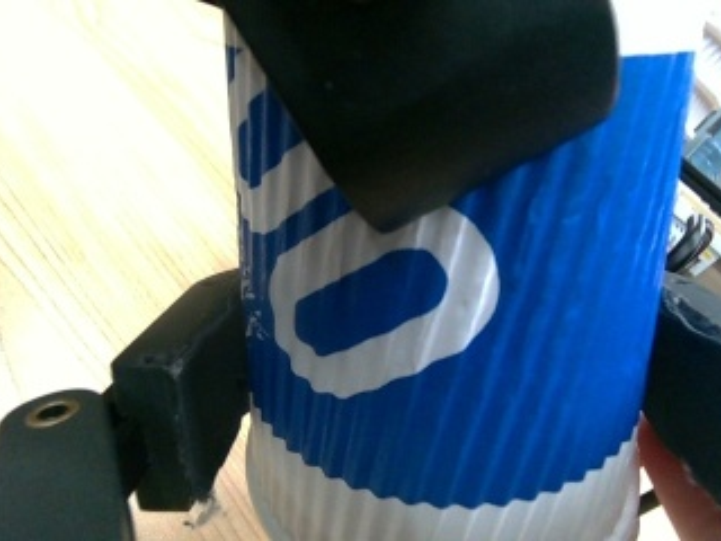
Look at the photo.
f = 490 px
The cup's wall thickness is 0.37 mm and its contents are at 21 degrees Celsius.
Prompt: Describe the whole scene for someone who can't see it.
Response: A ribbed blue and white cup with pale lettering is held between black gripper parts, with another dark piece covering part of its top. Behind it on the left is a light wood-grain surface. Some cables and other items are partly visible at the right edge, and a bit of what looks like a fingertip shows at the lower right.

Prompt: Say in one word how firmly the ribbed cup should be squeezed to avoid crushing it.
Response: Gently

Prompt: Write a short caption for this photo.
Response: Gripper holding a ribbed cup

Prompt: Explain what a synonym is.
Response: A synonym is a word that means the same, or nearly the same, as another word.

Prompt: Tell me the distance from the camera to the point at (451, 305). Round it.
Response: 5 centimetres

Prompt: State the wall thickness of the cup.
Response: 0.37 mm

